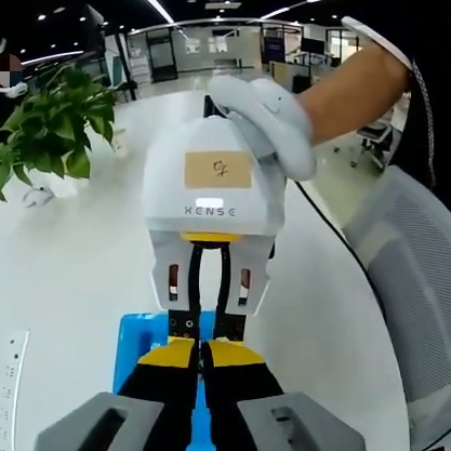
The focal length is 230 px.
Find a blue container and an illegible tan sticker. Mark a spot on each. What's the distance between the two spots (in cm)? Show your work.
Blue container: at (143, 333), depth: about 27.6 cm
Illegible tan sticker: at (222, 169), depth: about 8.5 cm
Difference in the image plane: about 17.2 cm
Depth difference = 27.6 - 8.5 = 19.1 cm
Distance = sqrt(difference in the image plane^2 + depth difference^2) = sqrt(17.2^2 + 19.1^2) = 25.7 cm
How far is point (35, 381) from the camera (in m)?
0.23
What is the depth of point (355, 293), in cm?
28.2
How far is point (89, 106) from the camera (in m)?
0.42
